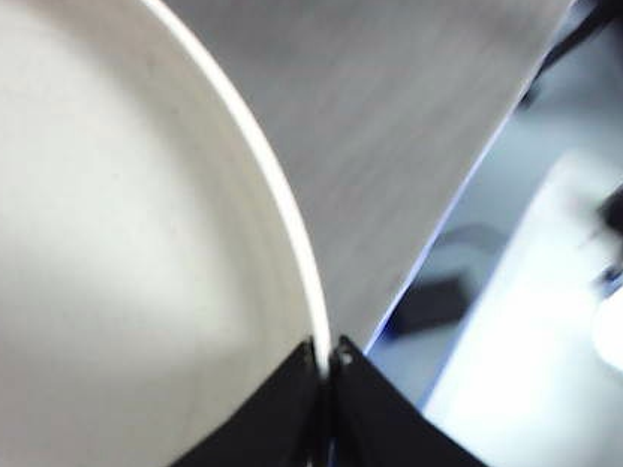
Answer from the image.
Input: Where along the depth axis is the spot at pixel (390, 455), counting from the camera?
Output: Somewhere near 8.7 cm.
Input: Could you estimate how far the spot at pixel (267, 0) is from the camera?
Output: Estimated at 59.3 cm.
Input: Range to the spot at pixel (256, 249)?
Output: Somewhere near 14.4 cm.
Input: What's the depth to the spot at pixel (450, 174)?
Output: Depth: 54.5 cm.
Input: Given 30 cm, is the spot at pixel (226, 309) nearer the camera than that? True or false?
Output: True.
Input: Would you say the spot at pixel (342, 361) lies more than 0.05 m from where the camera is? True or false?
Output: True.
